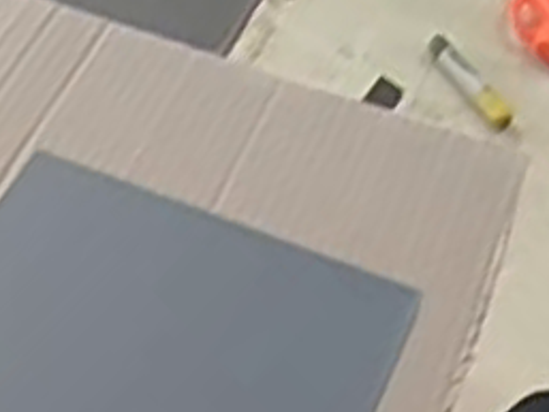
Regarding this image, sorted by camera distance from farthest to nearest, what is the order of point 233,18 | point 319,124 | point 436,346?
1. point 233,18
2. point 319,124
3. point 436,346

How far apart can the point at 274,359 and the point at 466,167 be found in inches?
6.53

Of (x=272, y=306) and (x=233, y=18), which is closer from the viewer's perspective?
(x=272, y=306)

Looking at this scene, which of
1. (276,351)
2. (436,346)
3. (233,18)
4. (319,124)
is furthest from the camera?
(233,18)

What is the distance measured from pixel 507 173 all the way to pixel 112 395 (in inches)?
8.27

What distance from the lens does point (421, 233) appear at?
1.891 feet

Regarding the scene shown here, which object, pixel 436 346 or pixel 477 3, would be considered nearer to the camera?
pixel 436 346

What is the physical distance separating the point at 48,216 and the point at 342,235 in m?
0.146

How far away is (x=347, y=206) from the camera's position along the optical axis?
0.584m

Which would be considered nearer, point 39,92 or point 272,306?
point 272,306

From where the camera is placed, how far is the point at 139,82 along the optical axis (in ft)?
2.043

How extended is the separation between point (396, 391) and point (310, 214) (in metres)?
0.090

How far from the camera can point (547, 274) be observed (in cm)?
70.2

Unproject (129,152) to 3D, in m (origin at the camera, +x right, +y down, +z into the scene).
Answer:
(-0.064, -0.024, 0.605)

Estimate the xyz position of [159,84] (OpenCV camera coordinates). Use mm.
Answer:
(-53, -56, 623)

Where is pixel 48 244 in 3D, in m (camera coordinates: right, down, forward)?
(-0.079, 0.013, 0.477)

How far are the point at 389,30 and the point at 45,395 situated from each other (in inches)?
16.17

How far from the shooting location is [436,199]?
1.914ft

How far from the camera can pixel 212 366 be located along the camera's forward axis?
470mm

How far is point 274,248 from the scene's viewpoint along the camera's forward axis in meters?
0.470

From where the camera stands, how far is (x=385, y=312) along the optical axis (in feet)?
1.509

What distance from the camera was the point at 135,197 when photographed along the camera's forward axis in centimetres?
47.9

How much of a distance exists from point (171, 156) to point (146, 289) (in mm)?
139
